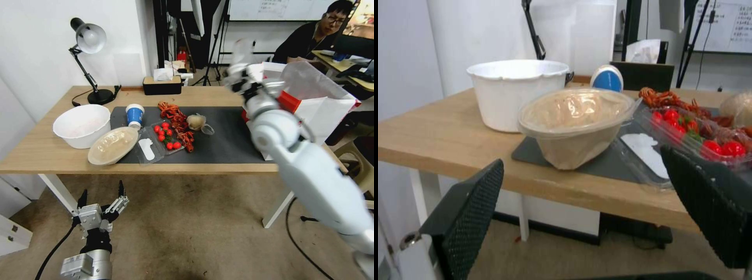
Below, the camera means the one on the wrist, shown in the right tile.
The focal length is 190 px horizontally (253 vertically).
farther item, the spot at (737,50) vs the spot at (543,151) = spot at (737,50)
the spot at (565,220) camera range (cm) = 116.1
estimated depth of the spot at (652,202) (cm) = 23.6
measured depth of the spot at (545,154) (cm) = 28.0
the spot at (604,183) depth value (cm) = 26.3
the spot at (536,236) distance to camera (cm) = 117.4
